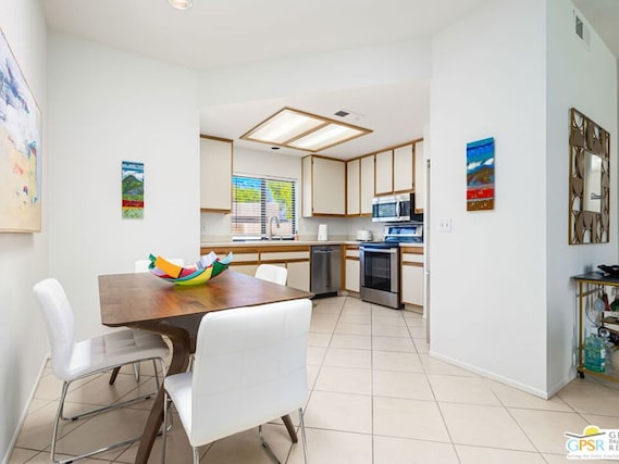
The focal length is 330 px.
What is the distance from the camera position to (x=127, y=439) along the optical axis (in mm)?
1641

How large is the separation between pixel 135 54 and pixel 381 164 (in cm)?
329

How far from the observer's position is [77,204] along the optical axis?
2789 mm

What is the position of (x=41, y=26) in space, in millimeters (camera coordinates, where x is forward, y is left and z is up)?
(2442, 1963, 1511)

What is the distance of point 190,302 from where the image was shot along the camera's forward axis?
4.61 ft

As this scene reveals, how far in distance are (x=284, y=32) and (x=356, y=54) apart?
656 mm

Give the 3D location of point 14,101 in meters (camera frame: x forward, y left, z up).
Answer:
(1.51, 1.33, 0.59)

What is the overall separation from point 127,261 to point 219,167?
175 cm

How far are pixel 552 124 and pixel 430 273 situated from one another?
4.56 ft

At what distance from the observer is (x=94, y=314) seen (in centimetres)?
288

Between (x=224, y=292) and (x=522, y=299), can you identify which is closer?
(x=224, y=292)

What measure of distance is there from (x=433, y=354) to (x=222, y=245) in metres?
2.59

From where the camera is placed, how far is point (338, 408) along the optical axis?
1907 millimetres

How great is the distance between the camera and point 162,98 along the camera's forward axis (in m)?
3.16

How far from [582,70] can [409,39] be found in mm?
1288

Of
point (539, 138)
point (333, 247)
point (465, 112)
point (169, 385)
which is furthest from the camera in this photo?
point (333, 247)

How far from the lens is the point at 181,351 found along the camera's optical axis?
1488mm

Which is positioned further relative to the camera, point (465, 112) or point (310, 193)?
point (310, 193)

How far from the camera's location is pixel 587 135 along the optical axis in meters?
2.31

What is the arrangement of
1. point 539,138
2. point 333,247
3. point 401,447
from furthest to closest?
point 333,247 > point 539,138 > point 401,447

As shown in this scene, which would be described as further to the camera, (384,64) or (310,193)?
(310,193)

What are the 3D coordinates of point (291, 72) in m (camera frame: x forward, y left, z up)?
(3.04, 0.17, 1.49)

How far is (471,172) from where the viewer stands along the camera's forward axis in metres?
2.34
